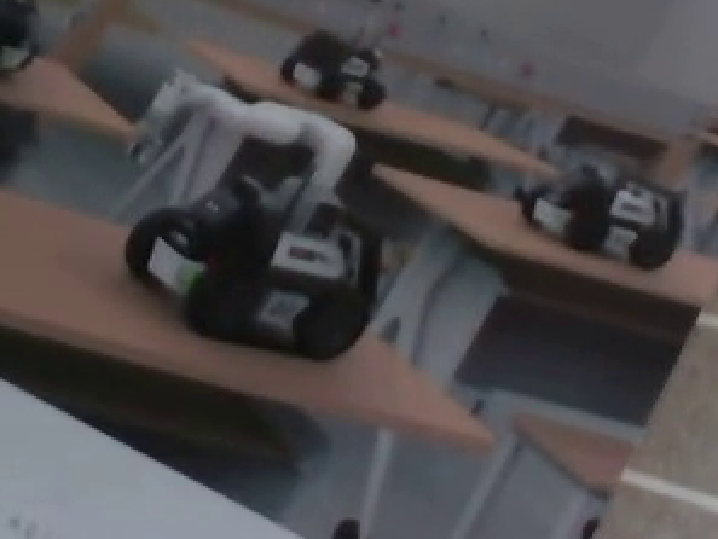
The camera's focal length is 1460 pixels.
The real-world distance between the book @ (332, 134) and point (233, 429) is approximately 7.7 centimetres.
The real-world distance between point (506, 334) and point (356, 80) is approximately 7.9 centimetres.
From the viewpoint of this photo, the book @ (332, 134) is 35.6 centimetres away.
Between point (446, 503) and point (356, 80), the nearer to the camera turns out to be point (446, 503).
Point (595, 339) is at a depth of 32.1 centimetres.
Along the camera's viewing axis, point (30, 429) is 34.1 centimetres out.
